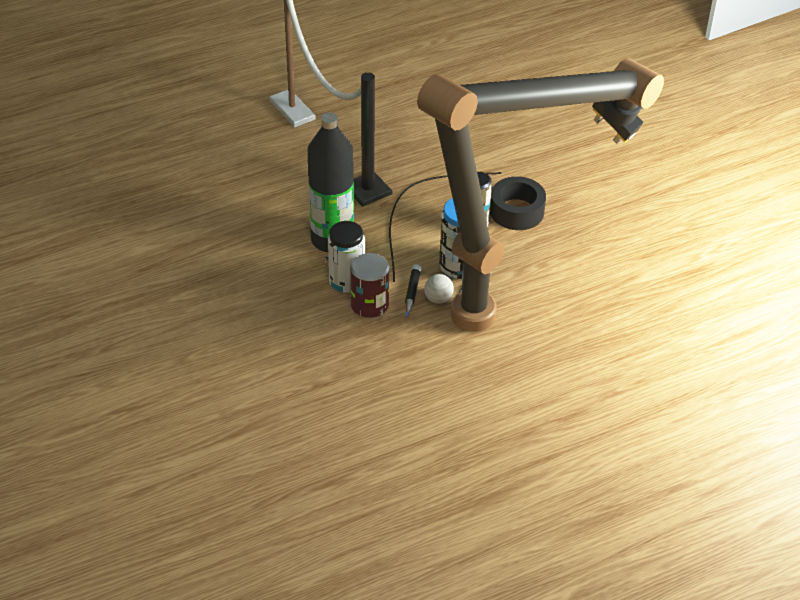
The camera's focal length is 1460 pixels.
Q1. depth from camera for the can at <369, 285>
Tell me briefly.
A1. Around 274 cm.

Q2. depth from camera for the marker at <412, 287>
Tell me briefly.
A2. Around 284 cm.

Q3. depth from camera for the jar at <343, 252>
Tell me briefly.
A3. Around 277 cm.

Q4. depth from camera for pixel <318, 224>
Tell me briefly.
A4. Around 289 cm.

Q5. depth from camera for pixel <385, 280>
Tell me briefly.
A5. Around 275 cm.

Q6. depth from camera for pixel <373, 188>
Tell me briefly.
A6. Around 305 cm.

Q7. whats closer to the camera pixel <94, 145> or pixel <519, 592>
Tell me briefly.
A7. That would be pixel <519, 592>.

Q8. What's the range from the camera to pixel <436, 160>? Tell me briefly.
A8. It's about 314 cm away.

